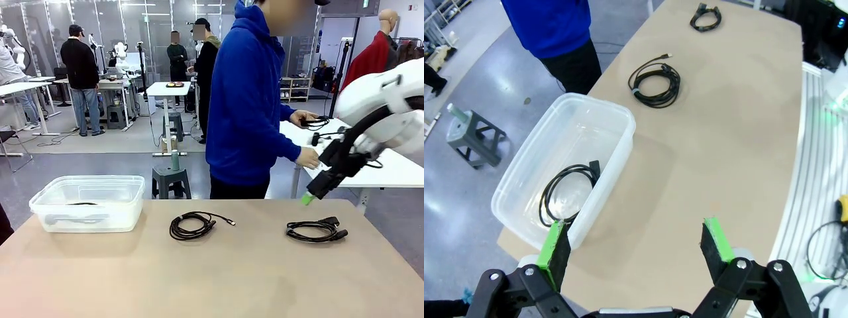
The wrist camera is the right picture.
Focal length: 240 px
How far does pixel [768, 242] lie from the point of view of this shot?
1.4 ft.
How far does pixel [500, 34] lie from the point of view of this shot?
9.0 ft.
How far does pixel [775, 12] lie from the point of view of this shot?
6.7 ft.
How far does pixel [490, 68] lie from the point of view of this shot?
7.8 ft.
